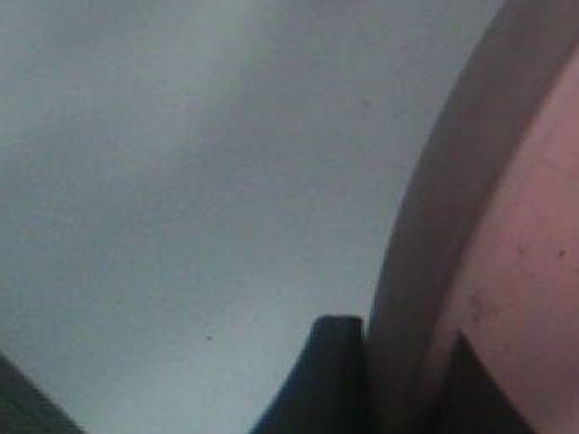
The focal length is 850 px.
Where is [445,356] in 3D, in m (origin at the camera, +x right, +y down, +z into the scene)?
(0.018, 0.016, 0.099)

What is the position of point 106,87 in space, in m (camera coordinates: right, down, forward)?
(-0.044, -0.032, 0.213)

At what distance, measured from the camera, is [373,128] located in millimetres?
252

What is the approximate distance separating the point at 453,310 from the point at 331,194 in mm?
172

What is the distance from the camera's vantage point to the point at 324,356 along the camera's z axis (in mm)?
103

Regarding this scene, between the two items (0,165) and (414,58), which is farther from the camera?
(414,58)

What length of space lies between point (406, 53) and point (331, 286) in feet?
0.252

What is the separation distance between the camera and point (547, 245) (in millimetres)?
104

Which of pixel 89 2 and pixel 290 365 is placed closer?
pixel 89 2

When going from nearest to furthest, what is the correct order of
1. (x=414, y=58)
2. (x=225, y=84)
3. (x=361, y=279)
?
(x=225, y=84), (x=414, y=58), (x=361, y=279)

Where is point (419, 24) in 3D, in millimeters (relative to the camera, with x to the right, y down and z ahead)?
(38, -57, 245)

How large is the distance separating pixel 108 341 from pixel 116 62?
0.255 feet

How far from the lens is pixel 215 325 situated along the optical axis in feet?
0.838

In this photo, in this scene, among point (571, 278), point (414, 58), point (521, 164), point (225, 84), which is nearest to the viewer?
point (521, 164)

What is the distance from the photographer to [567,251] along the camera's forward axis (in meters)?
0.105

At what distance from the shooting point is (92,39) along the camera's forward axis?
207 mm

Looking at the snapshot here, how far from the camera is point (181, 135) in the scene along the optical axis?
0.226 metres

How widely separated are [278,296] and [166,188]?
0.054m

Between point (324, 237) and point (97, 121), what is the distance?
0.260 feet

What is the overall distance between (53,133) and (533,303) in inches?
5.53

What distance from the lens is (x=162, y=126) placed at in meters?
0.223

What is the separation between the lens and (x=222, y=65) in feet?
0.732

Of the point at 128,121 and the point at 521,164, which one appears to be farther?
the point at 128,121
